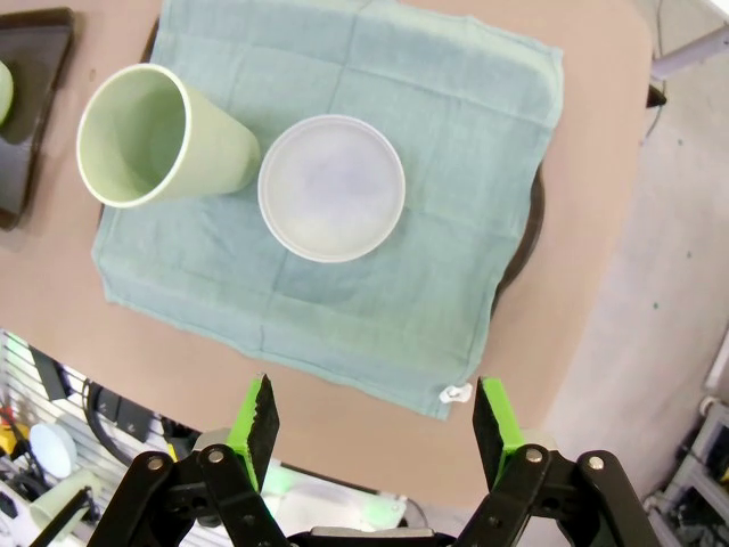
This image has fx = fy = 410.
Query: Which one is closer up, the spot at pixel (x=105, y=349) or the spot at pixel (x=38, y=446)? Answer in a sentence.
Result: It looks like the spot at pixel (x=105, y=349) is nearer.
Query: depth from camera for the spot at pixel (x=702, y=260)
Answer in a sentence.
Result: Its depth is about 1.215 meters.
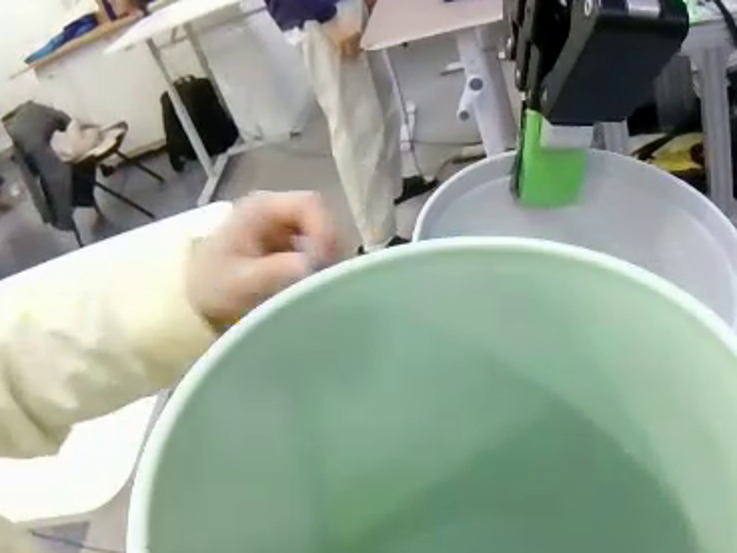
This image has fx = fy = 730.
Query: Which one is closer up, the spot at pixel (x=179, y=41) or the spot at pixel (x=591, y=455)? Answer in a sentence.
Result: It looks like the spot at pixel (x=591, y=455) is nearer.
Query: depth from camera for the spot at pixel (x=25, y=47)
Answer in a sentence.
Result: Its depth is about 4.221 meters.
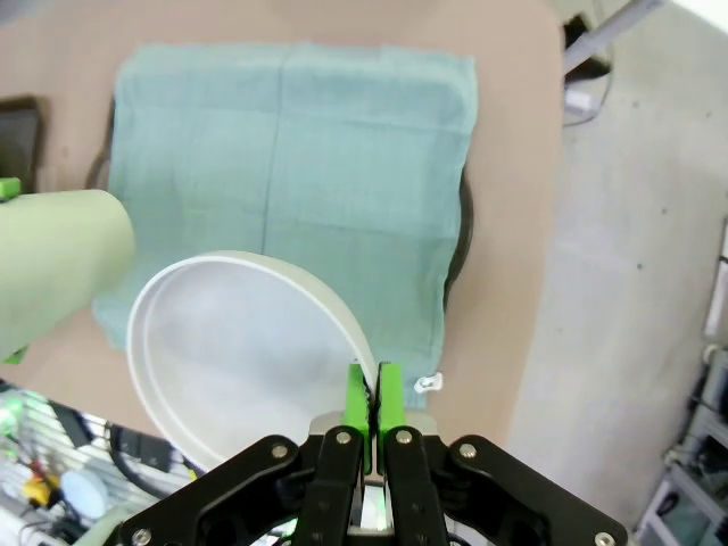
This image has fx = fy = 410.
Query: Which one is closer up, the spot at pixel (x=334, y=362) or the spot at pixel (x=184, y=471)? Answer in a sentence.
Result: It looks like the spot at pixel (x=334, y=362) is nearer.
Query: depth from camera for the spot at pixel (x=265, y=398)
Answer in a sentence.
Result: Its depth is about 0.190 meters.
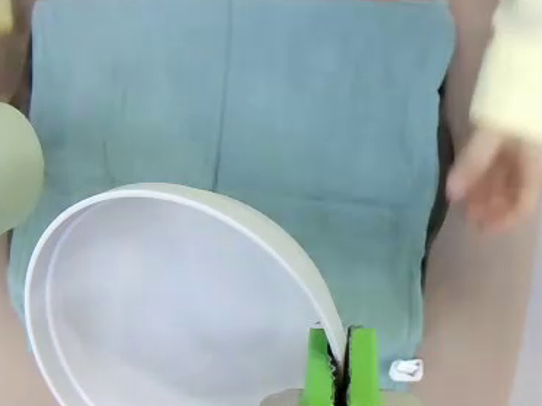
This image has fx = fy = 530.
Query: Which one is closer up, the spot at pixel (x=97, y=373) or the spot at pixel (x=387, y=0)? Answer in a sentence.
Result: It looks like the spot at pixel (x=97, y=373) is nearer.
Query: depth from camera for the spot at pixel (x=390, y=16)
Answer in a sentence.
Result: Its depth is about 0.433 meters.
